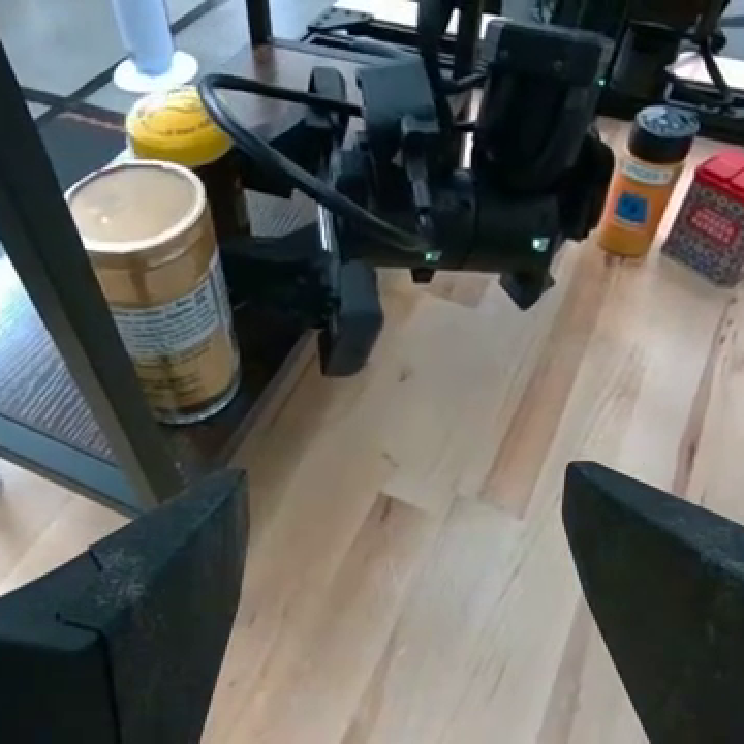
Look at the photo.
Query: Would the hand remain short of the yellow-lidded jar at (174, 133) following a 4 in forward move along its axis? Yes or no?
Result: yes
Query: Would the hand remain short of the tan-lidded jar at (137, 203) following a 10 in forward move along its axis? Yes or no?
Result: no
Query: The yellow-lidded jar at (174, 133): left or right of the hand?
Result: left
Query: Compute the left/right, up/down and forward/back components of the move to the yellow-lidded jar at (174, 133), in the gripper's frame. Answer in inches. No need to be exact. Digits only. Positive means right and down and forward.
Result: -3, -2, 9
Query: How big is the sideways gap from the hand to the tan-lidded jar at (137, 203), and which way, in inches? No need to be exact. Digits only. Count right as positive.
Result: -4
